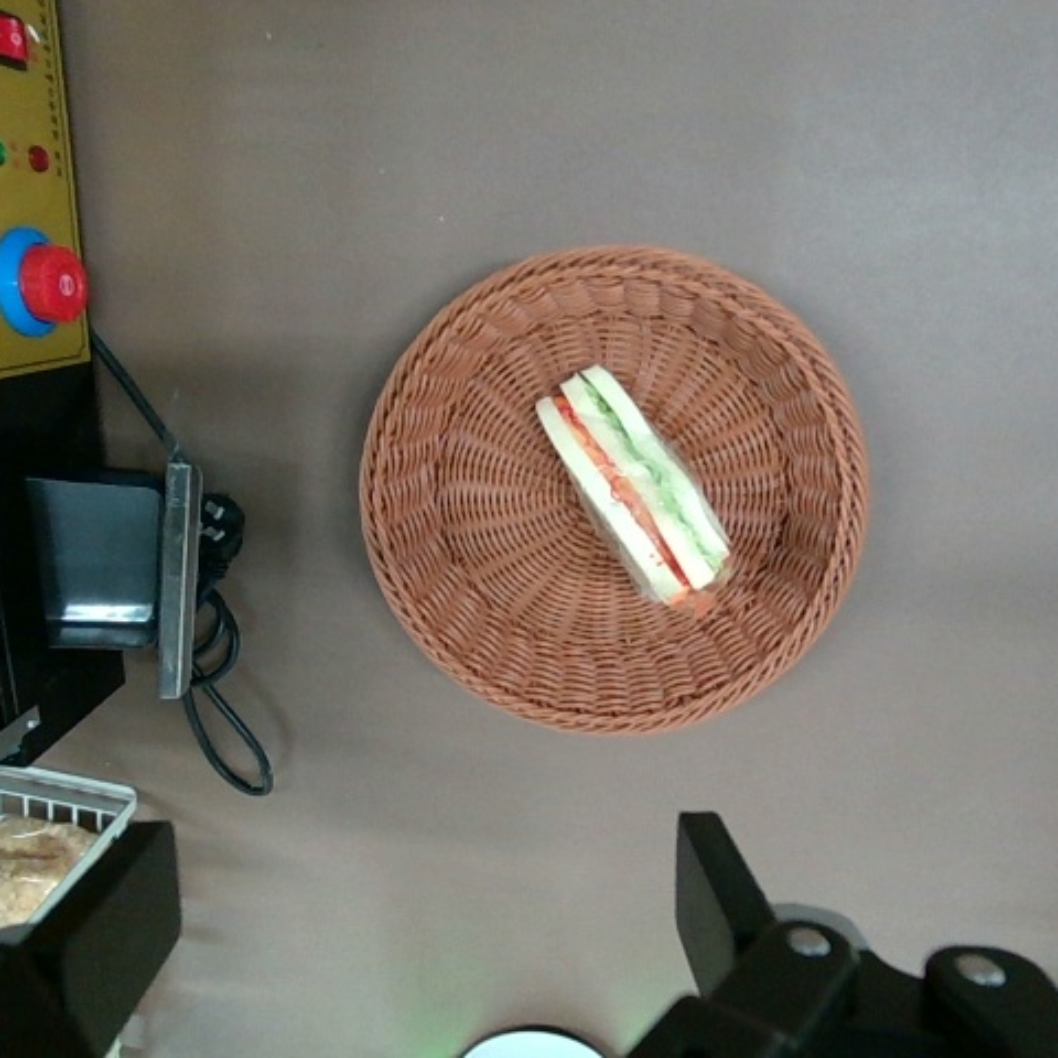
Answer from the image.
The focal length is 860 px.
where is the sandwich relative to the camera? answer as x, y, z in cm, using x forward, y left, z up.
(44.2, -4.5, 2.7)

